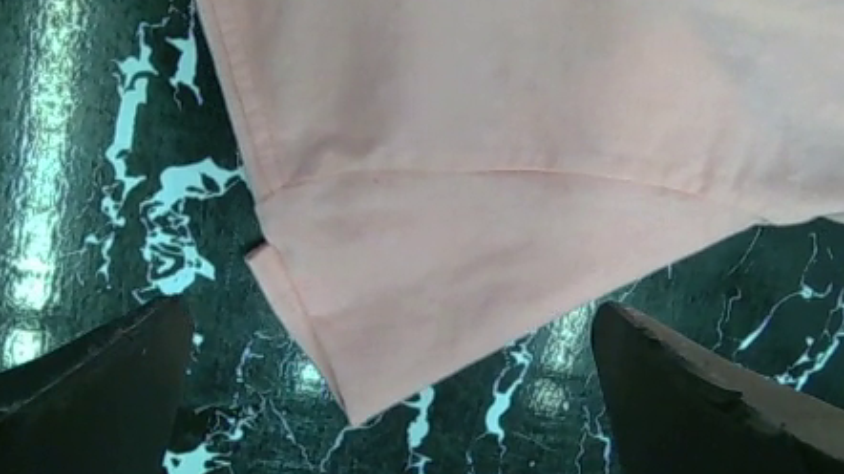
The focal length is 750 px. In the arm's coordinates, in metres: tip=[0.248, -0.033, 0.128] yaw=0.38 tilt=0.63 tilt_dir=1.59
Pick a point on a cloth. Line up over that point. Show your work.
Cloth: at (560, 23)
Spot straight below the gripper: (310, 186)
Offset right in the picture ~ 0.089 m
Offset up in the picture ~ 0.055 m
Picture right, in the arm's axes = (cos(yaw), sin(yaw)) = (cos(0.38), sin(0.38)) = (0.929, 0.371)
Picture up, in the arm's axes = (-sin(yaw), cos(yaw)) = (-0.371, 0.929)
Move = offset right * picture right + offset up * picture up = 0.089 * (0.929, 0.371) + 0.055 * (-0.371, 0.929) = (0.062, 0.084) m
New position = tip + move = (0.248, -0.033) + (0.062, 0.084) = (0.310, 0.051) m
Distance to move = sqrt(0.062**2 + 0.084**2) = 0.104 m
Lined up before the move (within 0.02 m)? 0.104 >= 0.02, so no
